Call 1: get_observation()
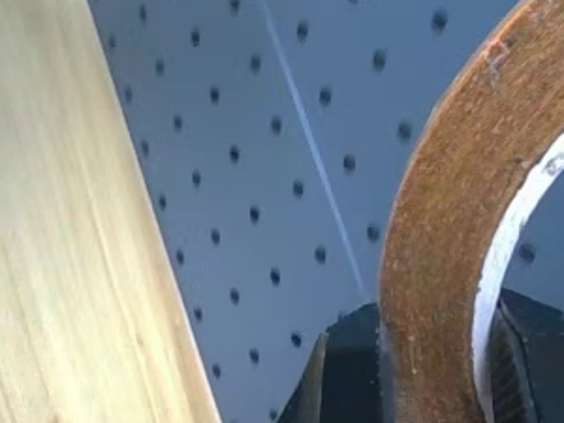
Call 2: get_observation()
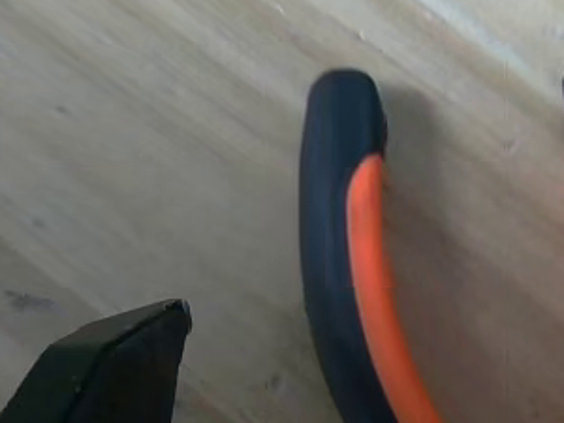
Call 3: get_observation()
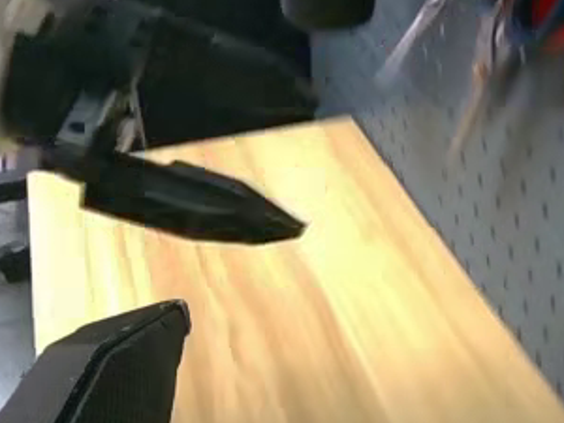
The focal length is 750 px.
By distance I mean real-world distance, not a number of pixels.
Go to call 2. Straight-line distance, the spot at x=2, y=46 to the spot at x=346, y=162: 7.1 centimeters.
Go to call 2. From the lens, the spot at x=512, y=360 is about 12.7 centimeters away.
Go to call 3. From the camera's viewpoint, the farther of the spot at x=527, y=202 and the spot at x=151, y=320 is the spot at x=527, y=202.
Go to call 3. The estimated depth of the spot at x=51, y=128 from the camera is 28.8 centimeters.
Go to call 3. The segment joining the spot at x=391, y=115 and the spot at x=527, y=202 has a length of 21.6 centimeters.
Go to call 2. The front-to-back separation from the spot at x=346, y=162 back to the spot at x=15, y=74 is 2.6 centimeters.
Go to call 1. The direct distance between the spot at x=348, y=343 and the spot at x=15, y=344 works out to 21.9 centimeters.
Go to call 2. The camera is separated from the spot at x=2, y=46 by 14.6 centimeters.
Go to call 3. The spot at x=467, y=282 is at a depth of 50.8 centimeters.
